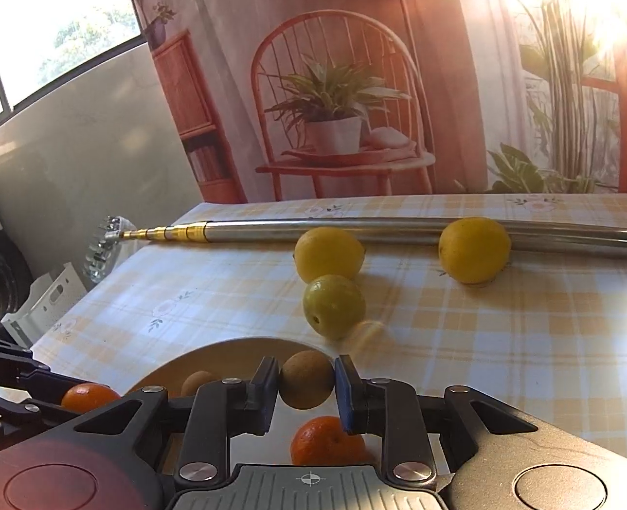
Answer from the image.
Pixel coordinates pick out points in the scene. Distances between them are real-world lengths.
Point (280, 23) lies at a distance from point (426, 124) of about 38.9 cm.
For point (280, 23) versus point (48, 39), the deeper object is point (48, 39).
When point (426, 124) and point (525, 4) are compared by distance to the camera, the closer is point (525, 4).
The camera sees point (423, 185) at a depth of 76.1 cm.
